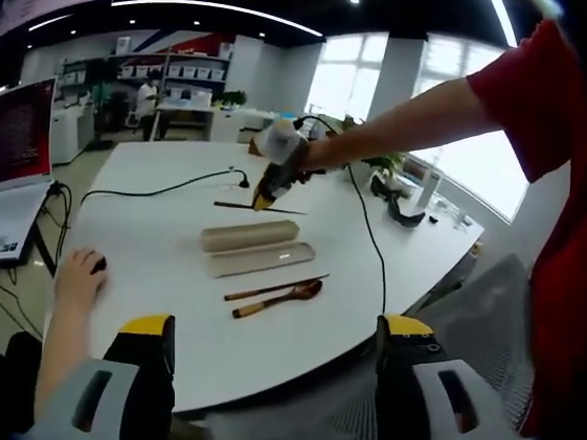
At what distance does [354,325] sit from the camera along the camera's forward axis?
362 millimetres

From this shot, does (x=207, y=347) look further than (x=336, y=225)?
No

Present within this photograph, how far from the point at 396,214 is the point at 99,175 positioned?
1149mm

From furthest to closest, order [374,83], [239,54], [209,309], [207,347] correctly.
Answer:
1. [239,54]
2. [374,83]
3. [209,309]
4. [207,347]

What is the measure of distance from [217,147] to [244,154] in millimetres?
154

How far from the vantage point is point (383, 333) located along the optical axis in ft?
0.299

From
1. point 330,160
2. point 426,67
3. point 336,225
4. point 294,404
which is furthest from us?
point 426,67

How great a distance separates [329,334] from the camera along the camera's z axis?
0.335 meters

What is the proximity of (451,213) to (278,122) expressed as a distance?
1.464 metres

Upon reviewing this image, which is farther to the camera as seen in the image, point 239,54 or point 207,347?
point 239,54

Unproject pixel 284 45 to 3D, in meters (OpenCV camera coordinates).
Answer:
(-0.209, -4.779, 4.684)

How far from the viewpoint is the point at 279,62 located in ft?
16.237

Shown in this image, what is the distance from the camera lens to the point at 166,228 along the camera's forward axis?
45.3 centimetres

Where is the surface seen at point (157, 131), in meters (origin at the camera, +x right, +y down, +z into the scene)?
(-2.145, -1.410, 2.828)

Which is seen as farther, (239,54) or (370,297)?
(239,54)

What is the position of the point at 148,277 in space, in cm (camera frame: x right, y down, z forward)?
(-25.9, 10.4, 32.6)

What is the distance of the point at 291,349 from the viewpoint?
29.7 centimetres

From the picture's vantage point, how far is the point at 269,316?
34.3 cm

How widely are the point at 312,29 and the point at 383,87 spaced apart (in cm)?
247.9

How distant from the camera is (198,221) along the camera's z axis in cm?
50.8

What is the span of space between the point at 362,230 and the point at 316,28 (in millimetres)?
5013

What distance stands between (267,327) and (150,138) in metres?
3.509

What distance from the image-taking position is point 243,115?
291.4 cm
